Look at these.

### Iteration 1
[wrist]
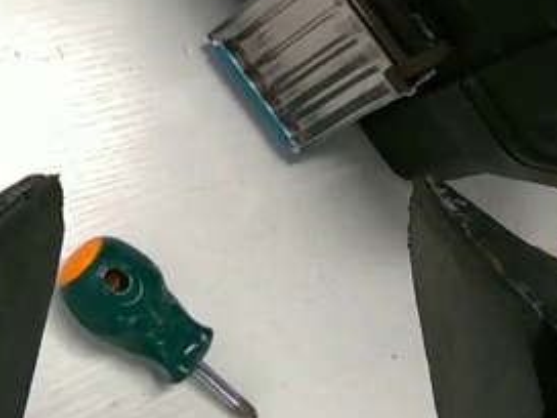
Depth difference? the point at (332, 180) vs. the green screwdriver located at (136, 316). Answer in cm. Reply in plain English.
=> The point at (332, 180) sits 7.9 centimeters further back.
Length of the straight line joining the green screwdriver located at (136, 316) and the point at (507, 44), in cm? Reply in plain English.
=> Looks like 15.7 centimeters.

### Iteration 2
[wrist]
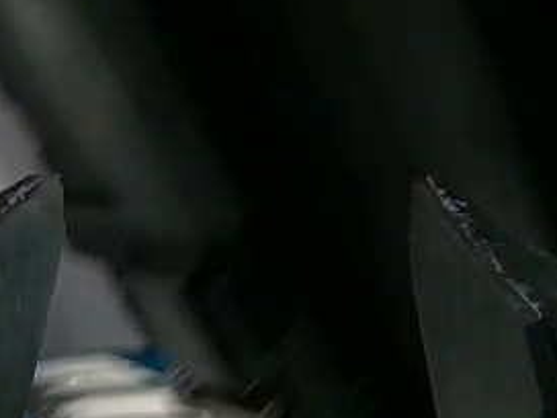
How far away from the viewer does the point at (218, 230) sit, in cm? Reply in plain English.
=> The point at (218, 230) sits about 17.8 centimeters away.

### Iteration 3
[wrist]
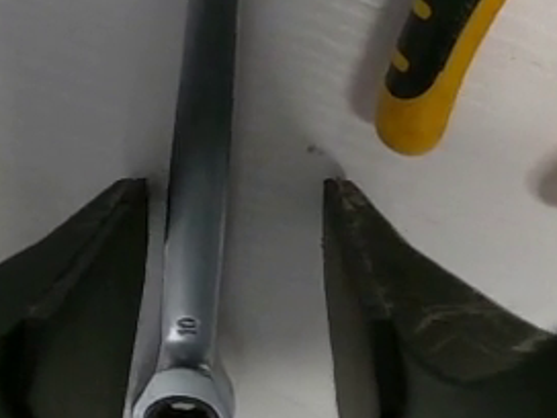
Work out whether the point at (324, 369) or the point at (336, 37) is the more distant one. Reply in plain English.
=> Probably the point at (324, 369).
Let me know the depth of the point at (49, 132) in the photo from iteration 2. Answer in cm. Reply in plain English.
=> Depth: 16.6 centimeters.
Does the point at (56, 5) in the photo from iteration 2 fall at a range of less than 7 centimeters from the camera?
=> no
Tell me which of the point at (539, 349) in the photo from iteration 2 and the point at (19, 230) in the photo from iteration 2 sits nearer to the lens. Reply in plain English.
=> The point at (539, 349) in the photo from iteration 2 is nearer.
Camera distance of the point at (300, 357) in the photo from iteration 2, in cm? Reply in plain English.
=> The depth is 19.5 centimeters.
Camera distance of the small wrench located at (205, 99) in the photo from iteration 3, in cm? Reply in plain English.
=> It's roughly 13.4 centimeters from the lens.
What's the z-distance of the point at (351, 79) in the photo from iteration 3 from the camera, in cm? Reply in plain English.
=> 13.7 centimeters from the camera.
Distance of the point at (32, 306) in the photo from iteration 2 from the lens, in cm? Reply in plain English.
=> That's 13.3 centimeters.
